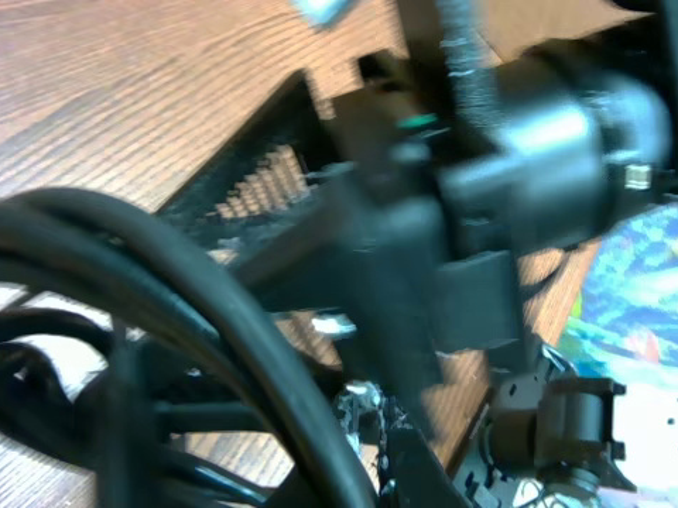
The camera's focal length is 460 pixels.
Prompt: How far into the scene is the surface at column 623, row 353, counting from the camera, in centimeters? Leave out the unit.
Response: 97.1

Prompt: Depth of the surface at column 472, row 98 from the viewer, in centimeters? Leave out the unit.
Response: 9.0

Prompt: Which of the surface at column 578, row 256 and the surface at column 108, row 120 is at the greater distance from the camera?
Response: surface at column 578, row 256

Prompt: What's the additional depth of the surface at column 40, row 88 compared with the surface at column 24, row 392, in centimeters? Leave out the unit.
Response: 30.1

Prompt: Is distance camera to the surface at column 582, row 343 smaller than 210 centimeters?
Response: yes

